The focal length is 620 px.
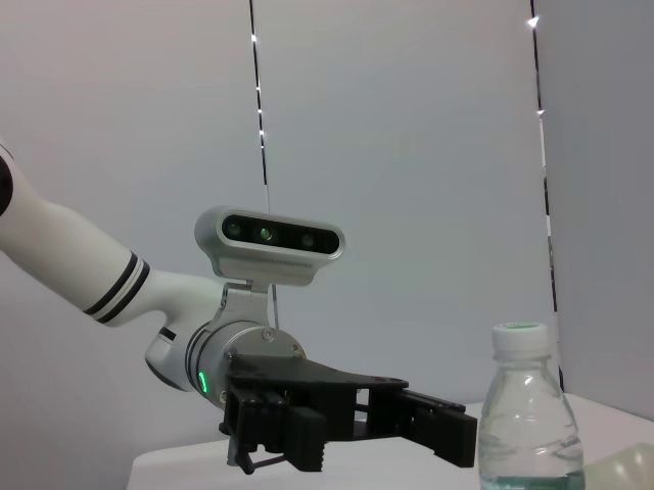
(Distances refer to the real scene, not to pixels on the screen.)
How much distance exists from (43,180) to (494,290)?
0.62m

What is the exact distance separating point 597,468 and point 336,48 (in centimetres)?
62.6

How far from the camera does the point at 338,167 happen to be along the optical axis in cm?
86.2

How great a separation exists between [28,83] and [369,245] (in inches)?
19.21

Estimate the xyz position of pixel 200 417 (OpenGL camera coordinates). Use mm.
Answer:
(-174, -223, -813)

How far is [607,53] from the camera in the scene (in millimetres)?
773

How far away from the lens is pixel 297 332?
2.781ft

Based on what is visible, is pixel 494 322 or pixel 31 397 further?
pixel 494 322

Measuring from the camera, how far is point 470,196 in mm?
893

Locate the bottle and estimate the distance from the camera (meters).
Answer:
(522, 419), 0.358 meters

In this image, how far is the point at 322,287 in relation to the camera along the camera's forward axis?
85.5 cm

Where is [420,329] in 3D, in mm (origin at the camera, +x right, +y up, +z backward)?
(123, -117, -878)

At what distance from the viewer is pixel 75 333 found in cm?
78.0

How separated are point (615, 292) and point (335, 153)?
1.336ft

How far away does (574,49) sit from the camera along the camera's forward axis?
2.724 ft

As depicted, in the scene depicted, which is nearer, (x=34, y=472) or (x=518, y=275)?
(x=34, y=472)

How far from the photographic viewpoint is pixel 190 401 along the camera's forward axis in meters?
0.81
